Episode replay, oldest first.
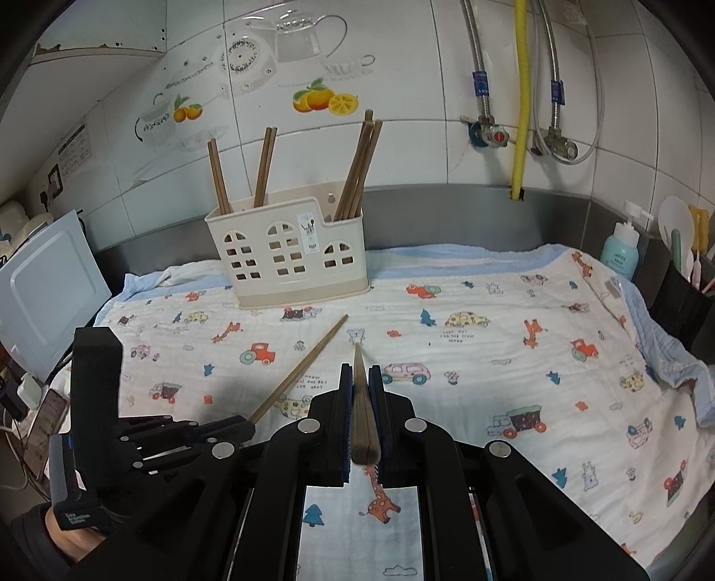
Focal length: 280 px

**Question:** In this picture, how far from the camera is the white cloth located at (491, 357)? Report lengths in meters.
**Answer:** It's roughly 0.259m from the lens.

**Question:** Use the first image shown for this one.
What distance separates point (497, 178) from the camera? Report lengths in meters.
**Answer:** The depth is 0.389m.

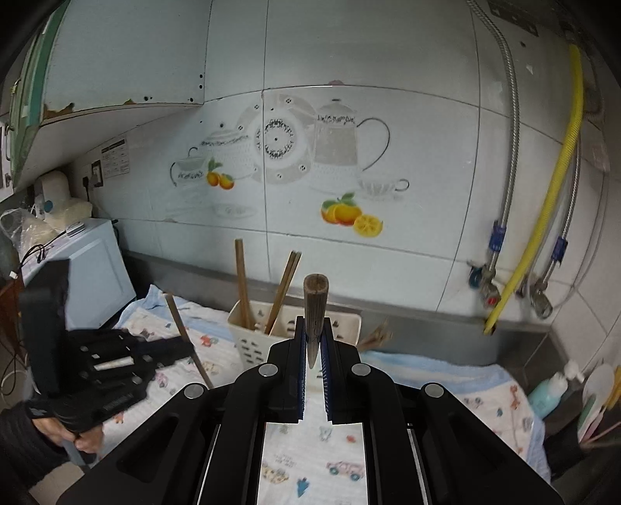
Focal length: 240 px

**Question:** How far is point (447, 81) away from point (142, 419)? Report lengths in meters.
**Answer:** Estimated: 0.731m.

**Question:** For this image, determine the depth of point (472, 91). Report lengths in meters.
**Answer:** Point (472, 91) sits about 0.213m away.

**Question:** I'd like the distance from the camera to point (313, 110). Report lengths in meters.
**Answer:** Roughly 0.302m from the viewpoint.

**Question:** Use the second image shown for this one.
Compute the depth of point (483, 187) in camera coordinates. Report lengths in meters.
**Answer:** Depth: 0.277m.

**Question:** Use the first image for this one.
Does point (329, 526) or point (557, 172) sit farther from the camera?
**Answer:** Farther: point (557, 172)

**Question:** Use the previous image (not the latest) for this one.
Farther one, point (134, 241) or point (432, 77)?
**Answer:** Point (134, 241) is farther.

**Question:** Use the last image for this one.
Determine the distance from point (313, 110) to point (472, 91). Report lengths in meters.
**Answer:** ~0.245m

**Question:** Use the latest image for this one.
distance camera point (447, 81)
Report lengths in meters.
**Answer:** About 0.220m from the camera.

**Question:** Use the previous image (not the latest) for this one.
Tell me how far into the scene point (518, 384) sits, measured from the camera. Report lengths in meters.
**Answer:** Depth: 0.227m.

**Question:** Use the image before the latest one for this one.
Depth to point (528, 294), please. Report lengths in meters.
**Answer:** I'd estimate 0.330m.

